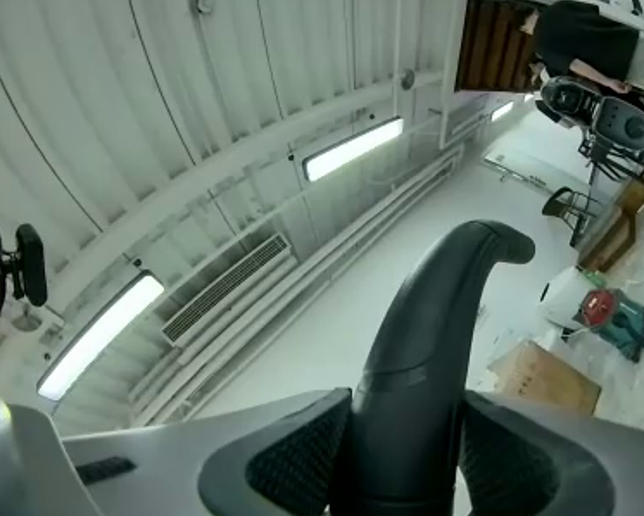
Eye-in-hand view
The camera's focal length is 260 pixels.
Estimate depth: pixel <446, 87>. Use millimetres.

About 2591mm from the camera.

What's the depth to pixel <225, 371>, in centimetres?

About 253.3cm from the camera.

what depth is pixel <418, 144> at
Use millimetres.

Pixel <418, 144> sits about 3343mm away.

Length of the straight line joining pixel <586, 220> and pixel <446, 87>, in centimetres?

roughly 280.5cm

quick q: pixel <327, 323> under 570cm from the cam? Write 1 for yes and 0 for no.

1

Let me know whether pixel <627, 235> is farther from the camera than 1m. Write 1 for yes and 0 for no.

1

